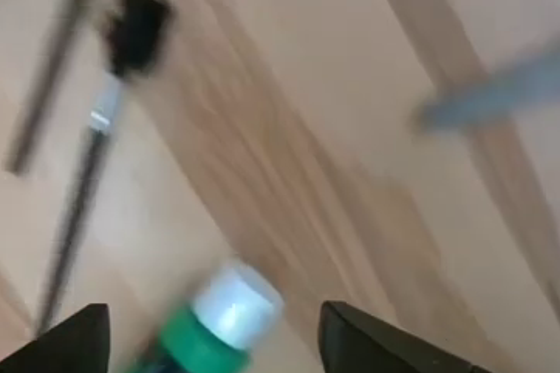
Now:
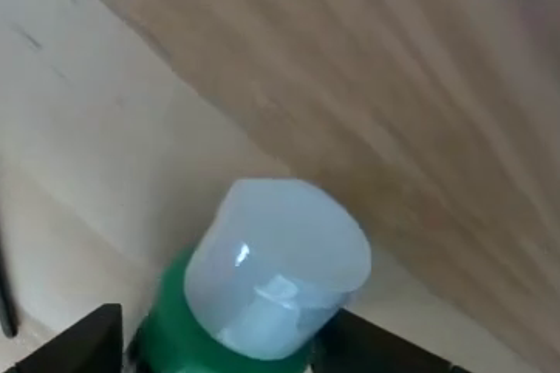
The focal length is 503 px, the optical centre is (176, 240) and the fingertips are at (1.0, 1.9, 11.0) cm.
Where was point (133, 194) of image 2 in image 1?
[157, 265]
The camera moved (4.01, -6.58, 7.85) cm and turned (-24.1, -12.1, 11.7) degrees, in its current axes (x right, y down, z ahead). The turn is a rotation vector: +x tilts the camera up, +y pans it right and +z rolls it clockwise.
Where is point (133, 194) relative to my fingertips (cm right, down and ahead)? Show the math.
Same point in image 1: (157, 265)
Lens distortion: small
Corrected for the turn = (157, 265) rotated by (24.1, 12.1, -11.7) degrees = (250, 36)
Disparity in y = 36 - 194 = -158 px
Pixels from centre = 36 - 240 = -204 px
Depth = (focal length * move down - pixels from centre * move ahead) / disparity = (503 * (-6.58) - (-204) * 7.85) / (-158) = (-3309.74 - (-1601.4)) / (-158) = -1708.34 / (-158) = 10.8 cm
Right of the camera = (x - centre x) * depth / focal length = (133 - 176) * 10.8 / 503 = -0.9 cm
Down from the camera = (y - centre y) * depth / focal length = (194 - 240) * 10.8 / 503 = -1.0 cm
From the fingertips = (right, down, depth) - fingertips = (-0.9, -1.0, 10.8) - (1.0, 1.9, 11.0) = (-1.9, -2.9, -0.2) cm
Would closing now pinch that exact spot? no
